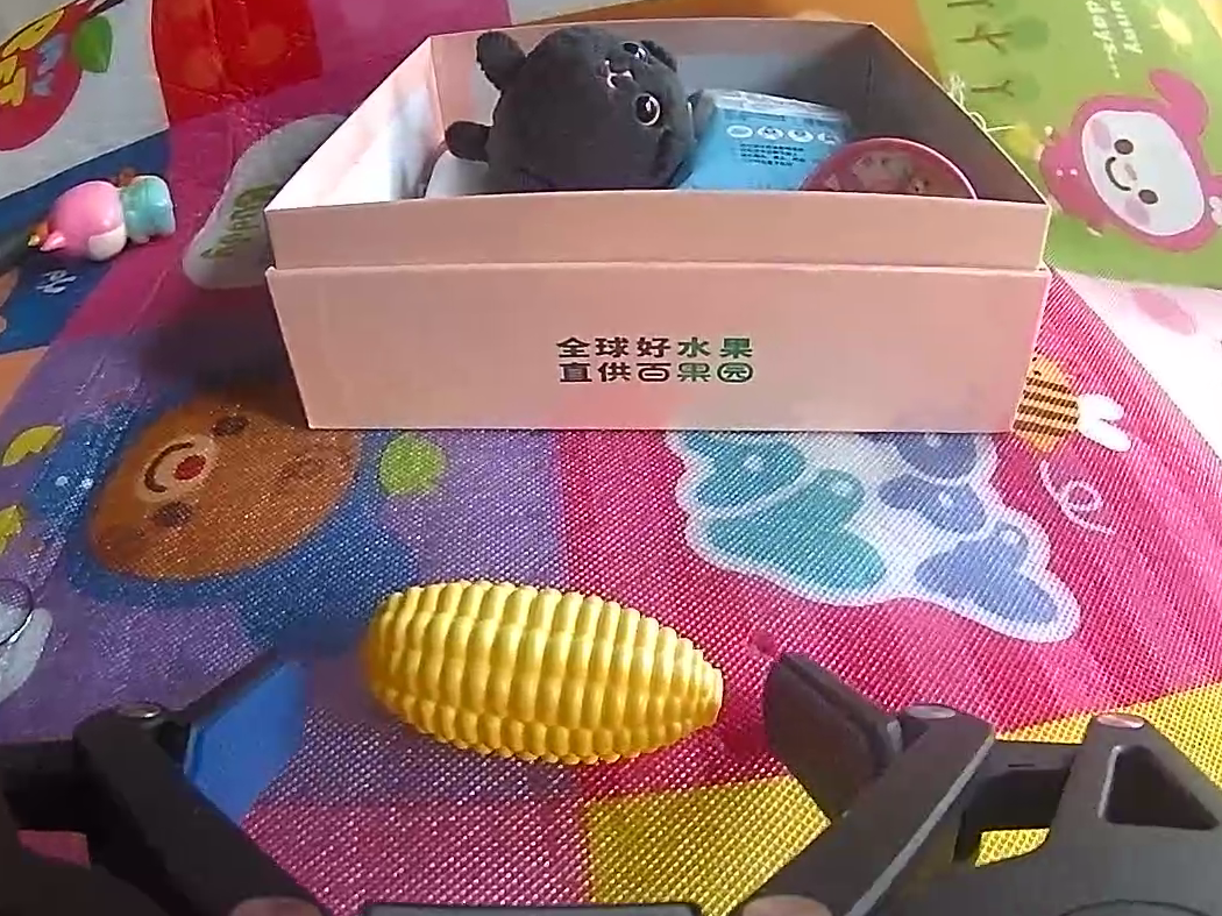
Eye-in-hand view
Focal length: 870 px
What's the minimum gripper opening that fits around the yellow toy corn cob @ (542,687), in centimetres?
About 2.7 cm
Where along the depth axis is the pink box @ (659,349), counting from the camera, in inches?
About 8.4 in
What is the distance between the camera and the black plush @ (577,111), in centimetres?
About 25.4 cm
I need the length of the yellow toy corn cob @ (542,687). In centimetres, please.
About 5.9 cm
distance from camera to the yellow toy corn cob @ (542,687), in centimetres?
About 12.6 cm
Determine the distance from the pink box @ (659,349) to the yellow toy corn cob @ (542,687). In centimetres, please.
About 11.0 cm
